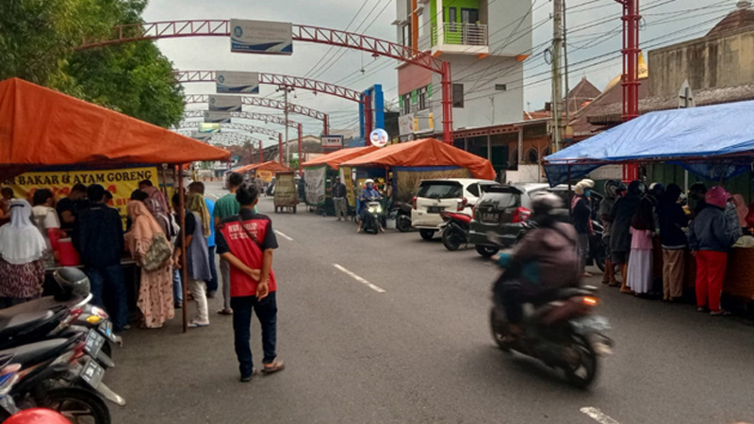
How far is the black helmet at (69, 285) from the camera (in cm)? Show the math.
Edge pixels: (54, 280), (89, 280)
Physical span ≈ 29.6 cm
Apparent span = 89 − 54 = 35 px
Focal length ≈ 580 px
Distance from the camera = focal length × physical span ÷ apparent span = 580 × 29.6 ÷ 35 = 490.5 cm
